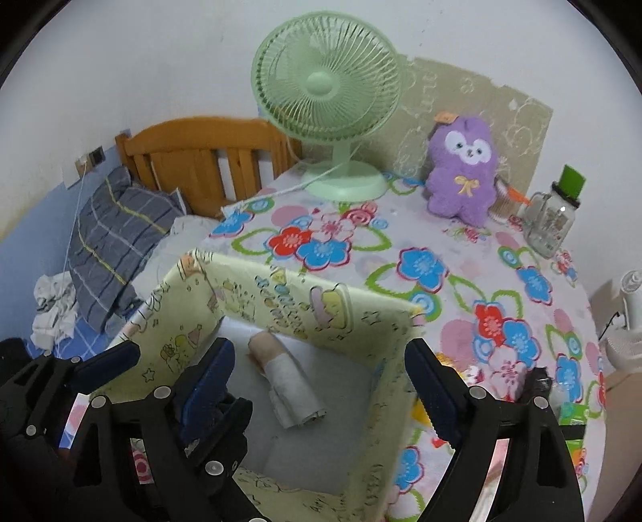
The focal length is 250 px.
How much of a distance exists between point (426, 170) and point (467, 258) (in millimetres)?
271

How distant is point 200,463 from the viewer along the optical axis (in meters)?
0.063

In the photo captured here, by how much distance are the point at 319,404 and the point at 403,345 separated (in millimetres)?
83

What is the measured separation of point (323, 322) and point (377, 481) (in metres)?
0.127

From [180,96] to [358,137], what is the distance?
0.675 meters

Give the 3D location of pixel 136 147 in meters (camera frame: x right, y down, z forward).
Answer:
(-0.807, -0.562, 0.760)

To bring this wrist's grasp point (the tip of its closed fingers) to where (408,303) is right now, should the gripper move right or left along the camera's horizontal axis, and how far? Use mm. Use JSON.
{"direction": "right", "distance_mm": 61}

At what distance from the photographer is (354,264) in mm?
330

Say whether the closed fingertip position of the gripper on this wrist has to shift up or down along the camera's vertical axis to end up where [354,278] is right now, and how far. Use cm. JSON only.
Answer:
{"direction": "up", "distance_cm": 3.2}

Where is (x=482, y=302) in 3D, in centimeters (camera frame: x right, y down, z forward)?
(22.1, 3.7, 28.0)

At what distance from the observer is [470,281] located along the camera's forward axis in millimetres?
307

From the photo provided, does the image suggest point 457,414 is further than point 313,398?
No

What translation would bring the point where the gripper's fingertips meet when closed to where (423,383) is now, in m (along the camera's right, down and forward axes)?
(0.043, 0.009, -0.039)

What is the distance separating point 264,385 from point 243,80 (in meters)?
0.688

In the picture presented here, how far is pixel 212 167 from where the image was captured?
0.704m

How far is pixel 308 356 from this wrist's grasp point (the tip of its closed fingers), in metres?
0.105

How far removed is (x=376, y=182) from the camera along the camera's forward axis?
0.454m

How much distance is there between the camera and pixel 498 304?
0.909ft

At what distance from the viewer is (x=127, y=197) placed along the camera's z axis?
0.742m

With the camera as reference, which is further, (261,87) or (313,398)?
(261,87)

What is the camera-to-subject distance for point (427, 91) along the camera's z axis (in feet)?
1.215

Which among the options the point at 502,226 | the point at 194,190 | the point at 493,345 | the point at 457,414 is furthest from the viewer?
the point at 194,190

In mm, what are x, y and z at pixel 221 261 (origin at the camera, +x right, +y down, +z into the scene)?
(-80, -11, 192)

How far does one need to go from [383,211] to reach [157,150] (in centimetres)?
88.8

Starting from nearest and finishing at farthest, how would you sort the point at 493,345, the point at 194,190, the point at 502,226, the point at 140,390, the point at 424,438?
the point at 140,390
the point at 424,438
the point at 493,345
the point at 502,226
the point at 194,190

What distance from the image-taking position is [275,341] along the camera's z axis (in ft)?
0.735

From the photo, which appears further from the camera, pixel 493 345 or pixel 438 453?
pixel 493 345
